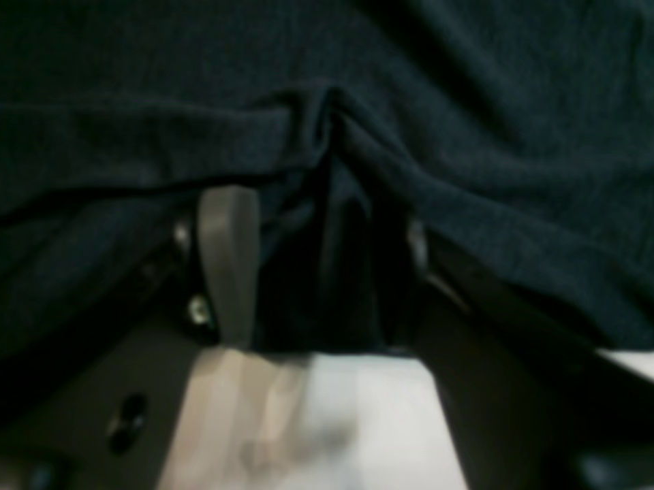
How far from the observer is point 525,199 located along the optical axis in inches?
5.29

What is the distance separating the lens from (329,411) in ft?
0.476

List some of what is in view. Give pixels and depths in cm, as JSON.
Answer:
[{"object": "t-shirt", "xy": [489, 137], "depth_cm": 13.5}]

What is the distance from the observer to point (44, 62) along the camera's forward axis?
12.8 cm

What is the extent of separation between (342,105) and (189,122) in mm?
51

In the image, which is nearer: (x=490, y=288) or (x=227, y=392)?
(x=490, y=288)

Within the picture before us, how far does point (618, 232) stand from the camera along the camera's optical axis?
13.8 cm

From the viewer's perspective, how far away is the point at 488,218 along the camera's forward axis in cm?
12.9

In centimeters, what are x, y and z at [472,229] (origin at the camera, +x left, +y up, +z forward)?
(-4.9, 0.5, 12.8)

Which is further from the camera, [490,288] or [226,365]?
[226,365]

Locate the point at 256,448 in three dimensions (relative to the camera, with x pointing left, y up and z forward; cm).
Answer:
(2.8, -7.9, 14.4)

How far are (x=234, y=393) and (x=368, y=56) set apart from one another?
0.135 m

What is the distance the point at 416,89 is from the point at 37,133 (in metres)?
0.132

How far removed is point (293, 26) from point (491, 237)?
0.101m

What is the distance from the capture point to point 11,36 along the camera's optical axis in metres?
0.127

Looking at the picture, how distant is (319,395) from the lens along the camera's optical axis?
14.5 cm

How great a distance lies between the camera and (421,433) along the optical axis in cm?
14.8
